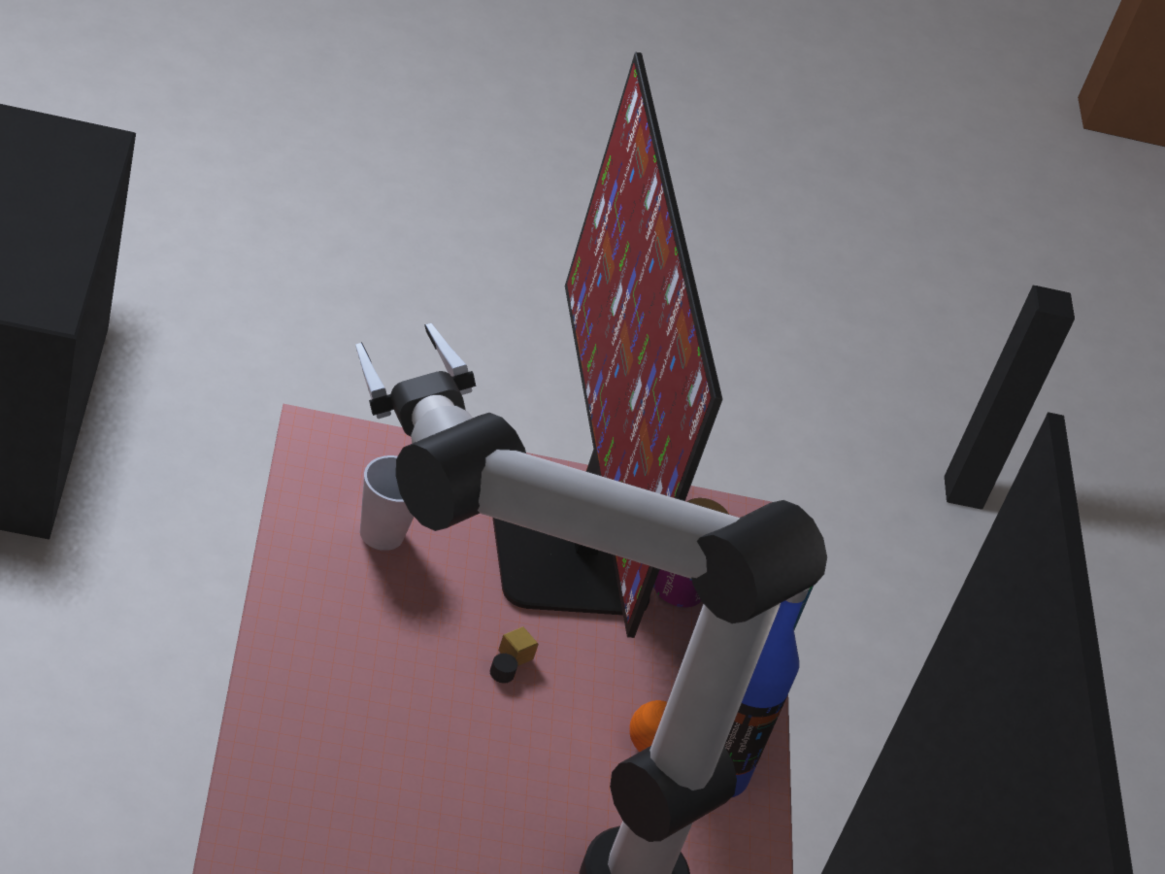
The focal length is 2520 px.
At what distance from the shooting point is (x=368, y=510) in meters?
2.778

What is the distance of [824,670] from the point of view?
161.52 inches

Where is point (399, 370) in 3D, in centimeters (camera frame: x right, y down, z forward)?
(-31.8, -11.6, 438.7)

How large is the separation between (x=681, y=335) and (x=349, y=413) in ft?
6.069

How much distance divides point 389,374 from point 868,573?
35.12 inches

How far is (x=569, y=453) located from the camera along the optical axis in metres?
4.336

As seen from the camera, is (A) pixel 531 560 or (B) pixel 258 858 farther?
(A) pixel 531 560

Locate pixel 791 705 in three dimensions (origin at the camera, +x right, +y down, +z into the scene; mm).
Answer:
(334, 429, 4029)

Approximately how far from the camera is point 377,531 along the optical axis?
279.2cm

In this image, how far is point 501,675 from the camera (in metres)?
2.706

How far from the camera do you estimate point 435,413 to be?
234.3cm

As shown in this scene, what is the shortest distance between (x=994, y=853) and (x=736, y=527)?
0.771 metres

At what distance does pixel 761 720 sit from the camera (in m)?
2.584

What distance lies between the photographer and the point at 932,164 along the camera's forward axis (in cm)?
523.2

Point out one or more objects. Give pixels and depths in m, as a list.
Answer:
- cube (518, 645): 2.721 m

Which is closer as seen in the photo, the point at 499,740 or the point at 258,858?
the point at 258,858

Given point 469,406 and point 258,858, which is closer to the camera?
point 258,858

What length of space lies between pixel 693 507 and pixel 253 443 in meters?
2.033
